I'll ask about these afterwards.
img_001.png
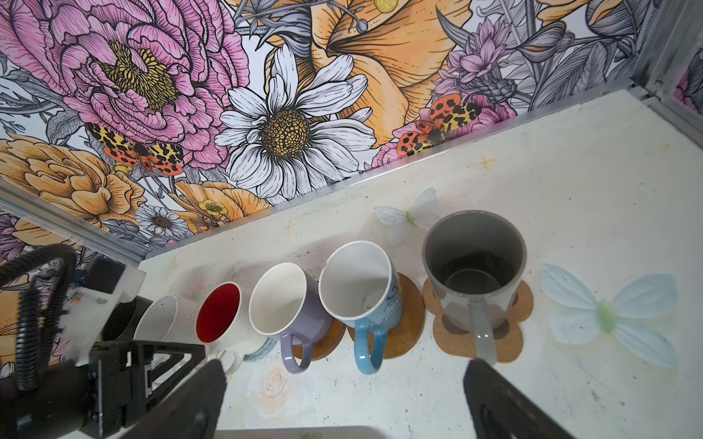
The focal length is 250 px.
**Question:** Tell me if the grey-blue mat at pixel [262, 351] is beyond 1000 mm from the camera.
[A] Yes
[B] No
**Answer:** B

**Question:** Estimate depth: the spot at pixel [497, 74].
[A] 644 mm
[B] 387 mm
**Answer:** B

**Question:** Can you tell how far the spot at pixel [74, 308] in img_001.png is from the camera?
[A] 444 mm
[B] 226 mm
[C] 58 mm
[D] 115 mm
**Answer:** B

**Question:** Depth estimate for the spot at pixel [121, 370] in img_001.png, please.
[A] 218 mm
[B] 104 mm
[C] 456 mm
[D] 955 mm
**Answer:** A

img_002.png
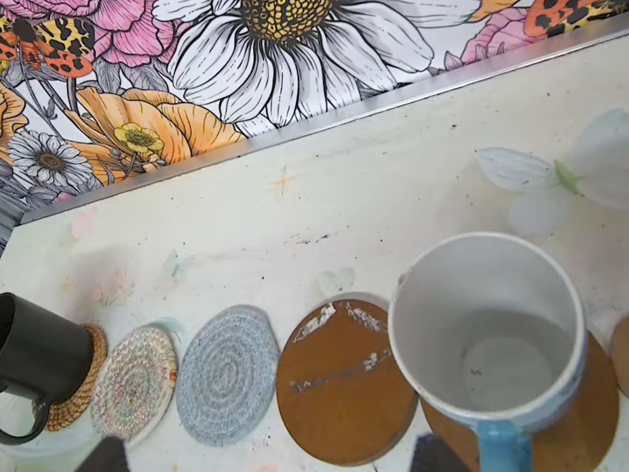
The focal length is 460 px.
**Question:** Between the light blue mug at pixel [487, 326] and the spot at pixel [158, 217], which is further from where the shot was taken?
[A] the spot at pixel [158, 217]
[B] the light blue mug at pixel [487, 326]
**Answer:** A

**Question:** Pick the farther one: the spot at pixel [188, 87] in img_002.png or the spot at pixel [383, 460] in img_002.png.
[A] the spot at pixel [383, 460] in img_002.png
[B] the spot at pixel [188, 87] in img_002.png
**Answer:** B

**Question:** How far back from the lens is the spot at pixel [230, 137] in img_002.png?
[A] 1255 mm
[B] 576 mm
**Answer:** B

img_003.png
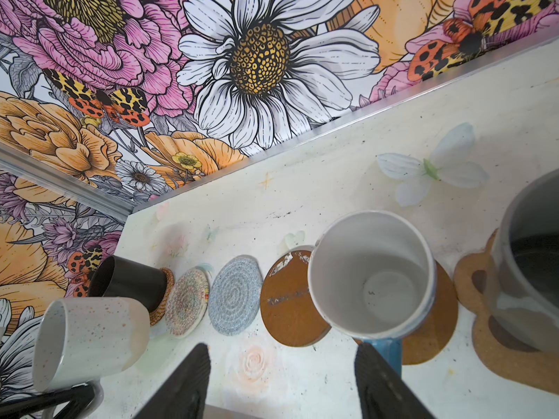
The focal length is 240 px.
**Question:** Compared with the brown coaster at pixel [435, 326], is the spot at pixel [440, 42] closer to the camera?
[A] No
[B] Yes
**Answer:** A

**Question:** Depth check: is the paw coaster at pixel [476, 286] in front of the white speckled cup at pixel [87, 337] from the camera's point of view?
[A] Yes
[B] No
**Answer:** A

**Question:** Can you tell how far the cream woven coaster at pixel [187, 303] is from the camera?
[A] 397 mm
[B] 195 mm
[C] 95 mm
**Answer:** A

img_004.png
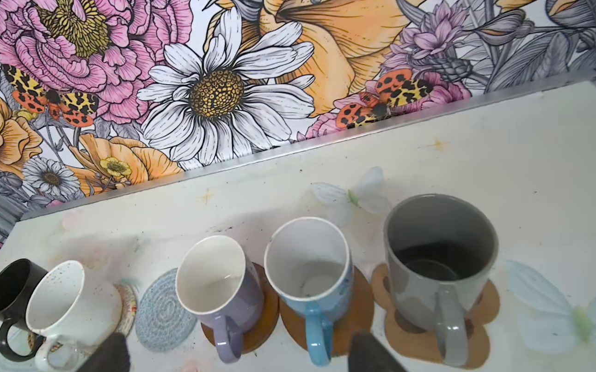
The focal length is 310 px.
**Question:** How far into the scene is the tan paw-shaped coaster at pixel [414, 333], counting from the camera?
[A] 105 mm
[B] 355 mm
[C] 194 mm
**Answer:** B

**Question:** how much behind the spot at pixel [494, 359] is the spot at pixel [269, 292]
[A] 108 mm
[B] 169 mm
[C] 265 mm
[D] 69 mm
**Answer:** D

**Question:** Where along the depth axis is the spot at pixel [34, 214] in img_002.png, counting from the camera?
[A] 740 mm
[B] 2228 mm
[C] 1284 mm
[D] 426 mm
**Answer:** A

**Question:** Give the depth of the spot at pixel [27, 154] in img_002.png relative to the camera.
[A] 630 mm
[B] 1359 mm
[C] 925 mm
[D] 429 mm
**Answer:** A

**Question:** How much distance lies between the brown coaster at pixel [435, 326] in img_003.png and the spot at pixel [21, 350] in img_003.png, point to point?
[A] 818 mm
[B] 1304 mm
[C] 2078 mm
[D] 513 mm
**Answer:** A

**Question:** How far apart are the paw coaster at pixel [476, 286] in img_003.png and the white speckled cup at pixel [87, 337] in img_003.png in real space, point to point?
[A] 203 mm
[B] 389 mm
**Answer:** B

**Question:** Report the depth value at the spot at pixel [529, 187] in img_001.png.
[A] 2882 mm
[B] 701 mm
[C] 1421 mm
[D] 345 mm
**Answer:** D

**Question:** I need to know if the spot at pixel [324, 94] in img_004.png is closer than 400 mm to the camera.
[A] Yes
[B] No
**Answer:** B

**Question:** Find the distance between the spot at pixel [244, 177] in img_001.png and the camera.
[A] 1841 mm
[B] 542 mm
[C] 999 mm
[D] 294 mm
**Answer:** B

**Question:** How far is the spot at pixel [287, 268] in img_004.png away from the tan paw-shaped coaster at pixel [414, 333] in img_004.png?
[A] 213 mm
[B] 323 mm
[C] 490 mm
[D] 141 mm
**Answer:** D

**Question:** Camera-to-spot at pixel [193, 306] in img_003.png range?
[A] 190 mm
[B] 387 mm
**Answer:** B

